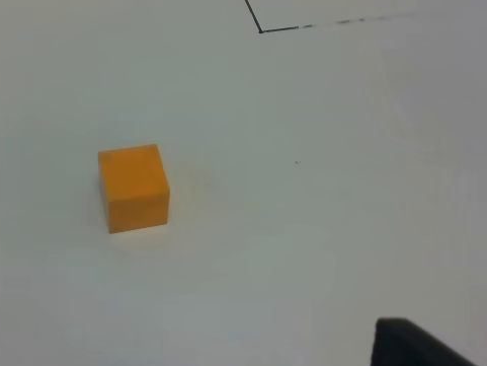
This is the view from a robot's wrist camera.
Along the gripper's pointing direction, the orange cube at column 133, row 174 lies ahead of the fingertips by 25.9 centimeters.
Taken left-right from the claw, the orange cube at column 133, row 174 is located 2.4 centimeters to the left.
